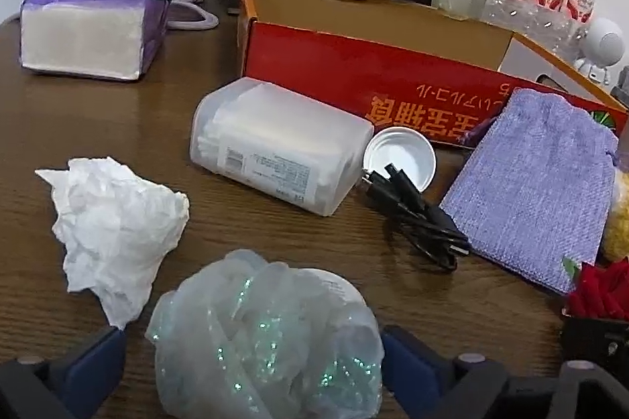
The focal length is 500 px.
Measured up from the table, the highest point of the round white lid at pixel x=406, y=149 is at 3.9 centimeters.
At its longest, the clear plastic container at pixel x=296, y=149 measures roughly 9.3 centimeters.
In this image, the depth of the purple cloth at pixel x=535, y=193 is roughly 25.8 centimeters.
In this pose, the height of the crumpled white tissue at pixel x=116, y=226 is 3.6 centimeters.
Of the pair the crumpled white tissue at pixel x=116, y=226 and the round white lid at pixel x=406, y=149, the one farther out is the round white lid.
